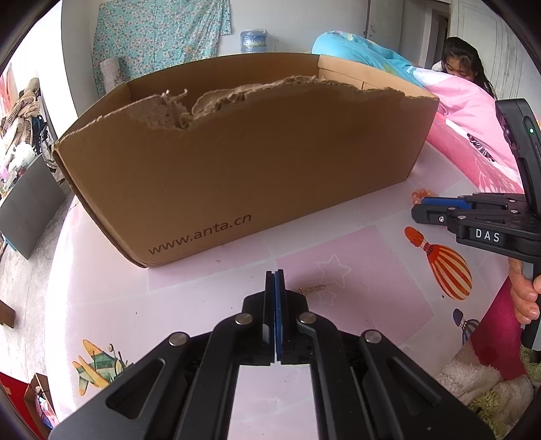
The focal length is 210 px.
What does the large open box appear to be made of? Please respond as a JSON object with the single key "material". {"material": "cardboard"}
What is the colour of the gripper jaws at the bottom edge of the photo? Black
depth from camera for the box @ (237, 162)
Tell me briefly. It's about 11 cm away.
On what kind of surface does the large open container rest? A white tabletop with printed designs
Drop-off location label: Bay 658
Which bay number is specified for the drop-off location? 658
